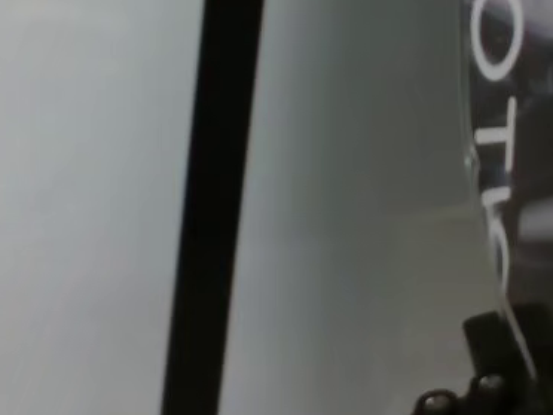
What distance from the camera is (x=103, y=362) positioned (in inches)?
7.89

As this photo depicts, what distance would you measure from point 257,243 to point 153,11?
0.062 metres

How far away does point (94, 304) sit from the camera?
0.197 metres

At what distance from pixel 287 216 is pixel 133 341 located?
48 millimetres

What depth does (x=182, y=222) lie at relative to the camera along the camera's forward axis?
0.202 m

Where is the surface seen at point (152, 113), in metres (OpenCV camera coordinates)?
(-0.027, -0.020, 0.193)

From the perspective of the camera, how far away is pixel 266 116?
0.684 feet

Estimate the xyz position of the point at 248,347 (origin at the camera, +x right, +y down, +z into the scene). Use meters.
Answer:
(-0.007, 0.034, 0.222)

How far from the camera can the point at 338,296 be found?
0.775 feet

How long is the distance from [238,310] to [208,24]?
0.070m

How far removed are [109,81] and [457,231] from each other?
0.116 m

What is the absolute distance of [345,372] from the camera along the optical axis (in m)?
0.244

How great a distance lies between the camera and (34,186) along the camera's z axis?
185 millimetres

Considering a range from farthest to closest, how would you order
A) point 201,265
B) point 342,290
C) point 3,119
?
point 342,290, point 201,265, point 3,119

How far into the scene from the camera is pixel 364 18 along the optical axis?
0.218 meters

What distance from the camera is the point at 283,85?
8.22 inches

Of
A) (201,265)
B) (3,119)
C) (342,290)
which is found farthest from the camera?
(342,290)

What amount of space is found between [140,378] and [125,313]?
1.7 centimetres

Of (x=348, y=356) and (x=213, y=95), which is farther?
(x=348, y=356)

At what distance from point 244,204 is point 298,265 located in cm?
2.5

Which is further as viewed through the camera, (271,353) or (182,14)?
(271,353)

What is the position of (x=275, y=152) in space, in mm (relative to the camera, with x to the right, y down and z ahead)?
(0, -13, 213)
